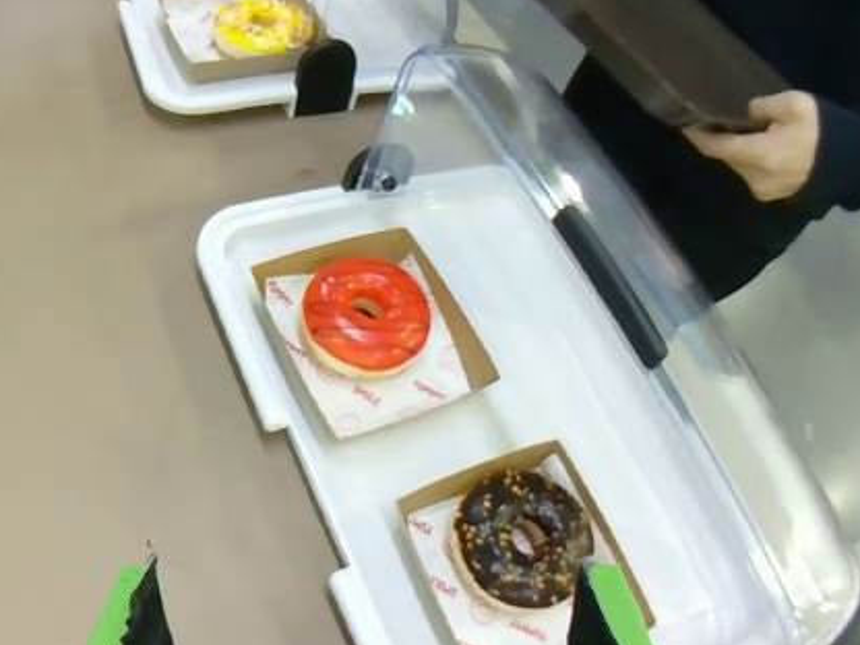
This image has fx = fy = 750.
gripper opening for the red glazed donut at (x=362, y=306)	8.7 cm
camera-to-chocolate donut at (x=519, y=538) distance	44.9 cm
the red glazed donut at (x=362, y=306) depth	51.1 cm
